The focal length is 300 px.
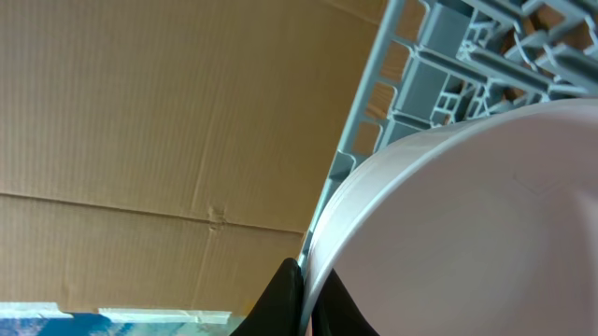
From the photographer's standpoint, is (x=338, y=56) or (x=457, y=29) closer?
(x=457, y=29)

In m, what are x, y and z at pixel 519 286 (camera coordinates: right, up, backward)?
(0.091, -0.049, -0.125)

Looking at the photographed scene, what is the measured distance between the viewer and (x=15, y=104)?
38.1cm

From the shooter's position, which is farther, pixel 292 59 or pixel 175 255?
pixel 175 255

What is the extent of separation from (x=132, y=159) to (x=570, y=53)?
19.03 inches

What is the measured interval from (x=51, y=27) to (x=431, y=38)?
0.433m

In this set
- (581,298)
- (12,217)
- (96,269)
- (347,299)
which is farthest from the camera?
(96,269)

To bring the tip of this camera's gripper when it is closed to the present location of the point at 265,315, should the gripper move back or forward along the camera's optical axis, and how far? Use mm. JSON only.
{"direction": "back", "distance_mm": 34}

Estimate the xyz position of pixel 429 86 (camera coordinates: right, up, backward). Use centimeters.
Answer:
(12.9, 8.2, -30.3)

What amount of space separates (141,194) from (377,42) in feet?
1.315

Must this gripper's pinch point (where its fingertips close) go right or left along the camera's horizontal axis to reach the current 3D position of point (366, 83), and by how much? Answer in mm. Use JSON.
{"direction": "right", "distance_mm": 64}

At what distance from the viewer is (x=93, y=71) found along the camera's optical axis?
0.389 m

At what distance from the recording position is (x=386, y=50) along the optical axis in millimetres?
286

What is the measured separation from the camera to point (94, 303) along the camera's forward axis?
0.521 meters

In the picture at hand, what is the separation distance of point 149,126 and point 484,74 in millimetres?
414

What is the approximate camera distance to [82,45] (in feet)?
1.233

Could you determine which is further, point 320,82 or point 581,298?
point 320,82

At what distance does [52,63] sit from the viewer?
375 millimetres

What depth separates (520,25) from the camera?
24.3 centimetres

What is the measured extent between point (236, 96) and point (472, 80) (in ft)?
1.010

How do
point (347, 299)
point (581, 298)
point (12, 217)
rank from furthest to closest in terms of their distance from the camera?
point (12, 217), point (581, 298), point (347, 299)

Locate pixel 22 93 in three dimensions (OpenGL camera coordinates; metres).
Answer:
(-0.351, 0.094, -0.379)

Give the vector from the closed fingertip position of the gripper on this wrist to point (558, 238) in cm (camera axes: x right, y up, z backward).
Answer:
(10.1, 0.6, -2.2)

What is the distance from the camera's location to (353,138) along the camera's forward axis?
0.308 meters

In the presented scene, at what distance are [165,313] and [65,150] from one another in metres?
0.342

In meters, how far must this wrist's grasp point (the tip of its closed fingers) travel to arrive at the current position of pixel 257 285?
0.547

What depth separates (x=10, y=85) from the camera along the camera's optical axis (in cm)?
37.3
